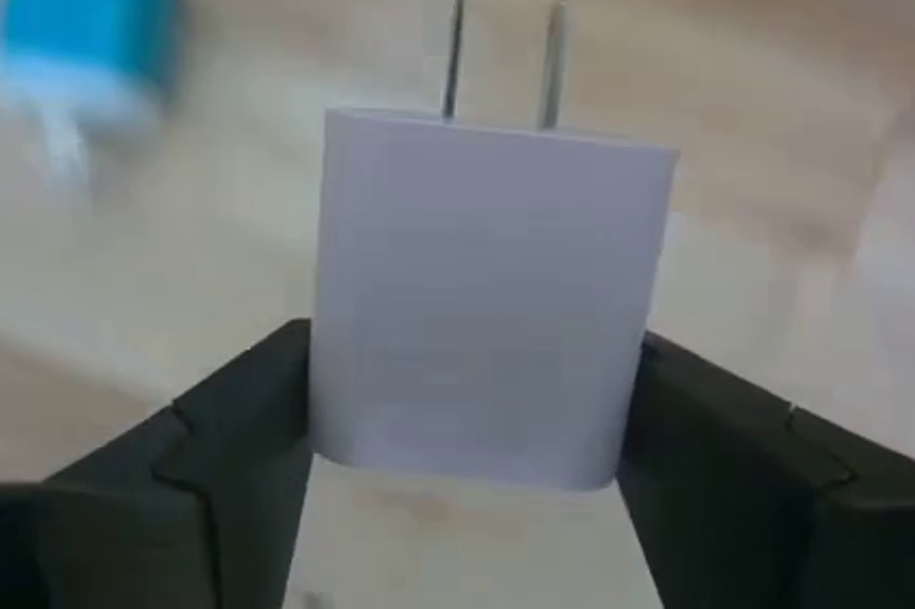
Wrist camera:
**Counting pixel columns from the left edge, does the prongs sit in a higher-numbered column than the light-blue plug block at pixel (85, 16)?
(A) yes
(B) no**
A

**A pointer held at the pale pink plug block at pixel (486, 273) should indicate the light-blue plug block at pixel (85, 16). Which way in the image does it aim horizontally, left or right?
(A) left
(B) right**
A

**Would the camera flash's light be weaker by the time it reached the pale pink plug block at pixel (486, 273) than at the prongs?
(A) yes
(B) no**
B

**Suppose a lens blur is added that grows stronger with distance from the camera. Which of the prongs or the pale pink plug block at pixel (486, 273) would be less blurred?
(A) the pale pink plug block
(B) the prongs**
A

